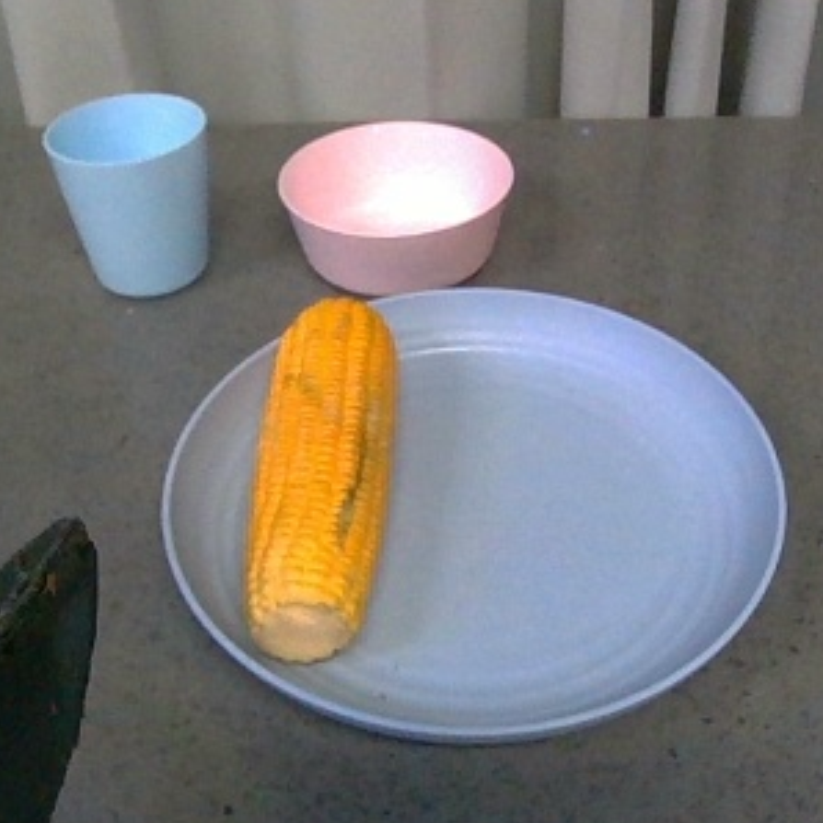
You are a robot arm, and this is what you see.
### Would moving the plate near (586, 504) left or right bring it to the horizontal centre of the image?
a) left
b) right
a

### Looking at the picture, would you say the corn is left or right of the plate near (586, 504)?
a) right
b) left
b

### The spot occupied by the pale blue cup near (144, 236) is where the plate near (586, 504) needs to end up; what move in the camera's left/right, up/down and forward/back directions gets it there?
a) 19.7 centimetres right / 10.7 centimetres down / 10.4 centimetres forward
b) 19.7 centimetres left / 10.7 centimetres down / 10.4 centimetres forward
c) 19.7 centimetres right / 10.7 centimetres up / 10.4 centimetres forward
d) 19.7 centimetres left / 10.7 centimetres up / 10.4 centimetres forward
d

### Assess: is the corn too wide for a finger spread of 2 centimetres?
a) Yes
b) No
a

